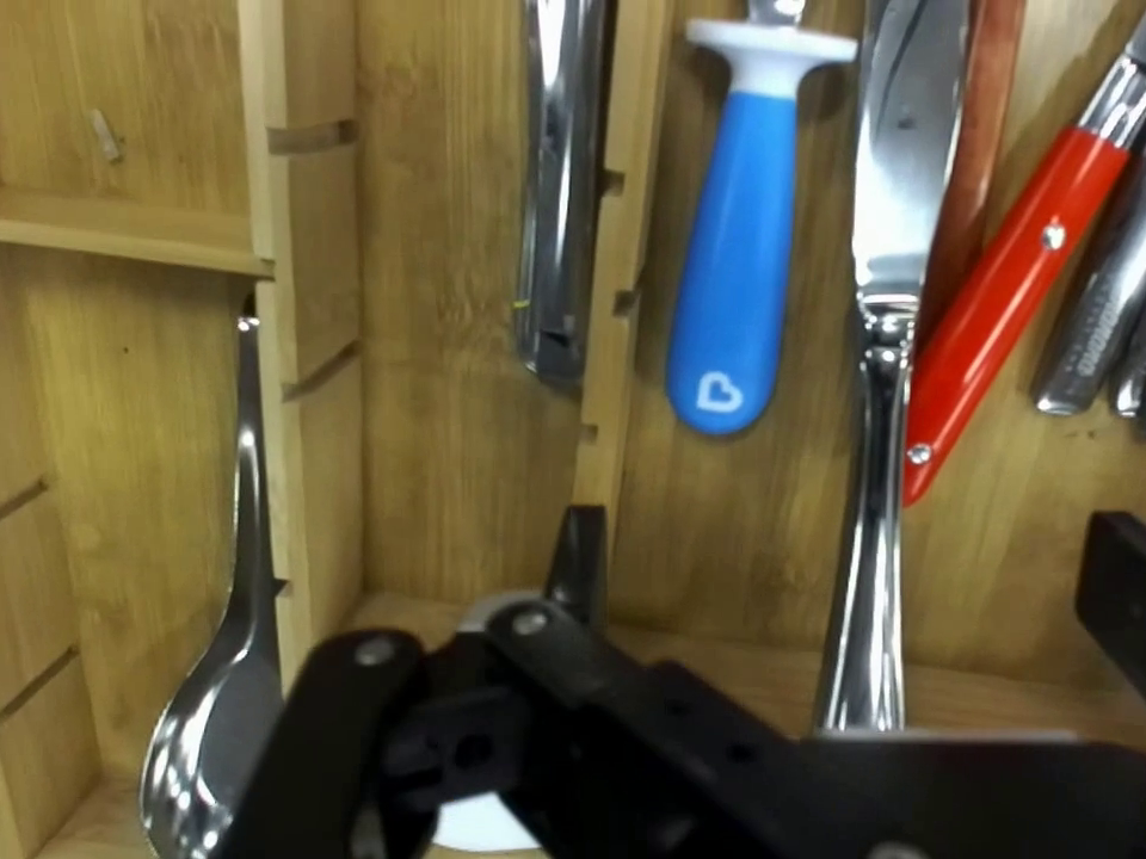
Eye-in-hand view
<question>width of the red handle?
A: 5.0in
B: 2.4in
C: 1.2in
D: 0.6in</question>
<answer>D</answer>
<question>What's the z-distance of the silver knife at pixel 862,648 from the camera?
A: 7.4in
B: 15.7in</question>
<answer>A</answer>
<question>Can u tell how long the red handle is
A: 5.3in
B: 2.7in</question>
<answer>B</answer>
